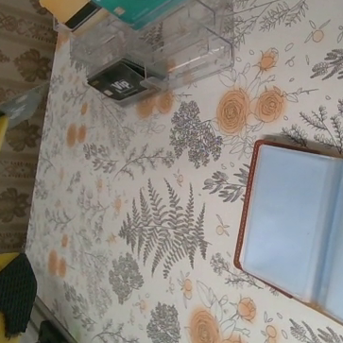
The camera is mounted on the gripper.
How far forward of the tool tip is the thin card at <24, 101>, along the tool axis? Approx. 26.5 centimetres.
In which direction and by how much should the end effector translate sideways to align with the thin card at <24, 101>? Something like 18.0 centimetres to the left.
